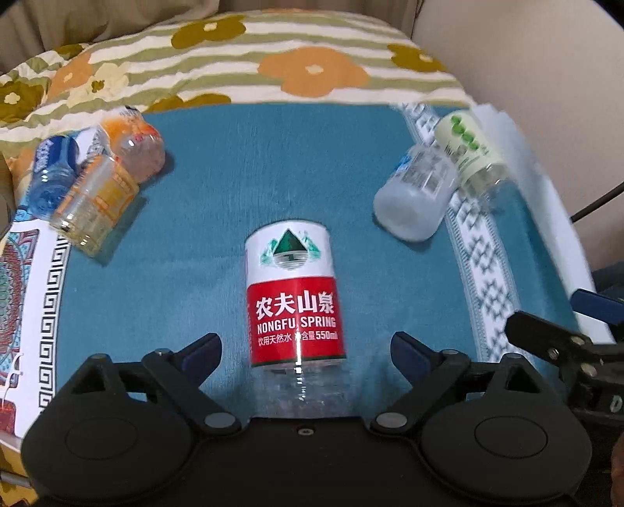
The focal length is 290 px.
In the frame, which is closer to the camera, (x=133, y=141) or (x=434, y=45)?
(x=133, y=141)

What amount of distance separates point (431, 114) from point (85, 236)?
0.446 metres

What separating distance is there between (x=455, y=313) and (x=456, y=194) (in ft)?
0.456

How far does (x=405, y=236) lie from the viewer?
0.248 meters

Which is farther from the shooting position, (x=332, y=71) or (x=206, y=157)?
(x=332, y=71)

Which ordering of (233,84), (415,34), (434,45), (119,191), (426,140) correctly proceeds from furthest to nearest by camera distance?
(415,34), (434,45), (233,84), (426,140), (119,191)

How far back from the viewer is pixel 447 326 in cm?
23.4

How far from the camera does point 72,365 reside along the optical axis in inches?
7.39

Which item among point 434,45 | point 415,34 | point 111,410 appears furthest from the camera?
point 415,34

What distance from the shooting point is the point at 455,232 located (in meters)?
0.271

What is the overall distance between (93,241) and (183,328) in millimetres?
115

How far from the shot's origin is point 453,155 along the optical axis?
271 mm

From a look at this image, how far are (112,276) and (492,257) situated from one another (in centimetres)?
37.8

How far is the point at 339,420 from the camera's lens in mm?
63

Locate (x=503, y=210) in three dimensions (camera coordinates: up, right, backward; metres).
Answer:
(0.074, 0.241, -0.292)

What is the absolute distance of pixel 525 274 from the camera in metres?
0.260

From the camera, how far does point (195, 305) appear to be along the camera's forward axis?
8.76 inches

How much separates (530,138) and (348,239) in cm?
82.6

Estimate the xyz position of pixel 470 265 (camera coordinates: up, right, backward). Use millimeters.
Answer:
(5, 163, -258)

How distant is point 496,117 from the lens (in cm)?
33.8

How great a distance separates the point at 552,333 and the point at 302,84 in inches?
28.65

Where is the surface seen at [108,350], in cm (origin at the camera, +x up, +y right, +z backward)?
(-6.8, -16.9, -19.9)
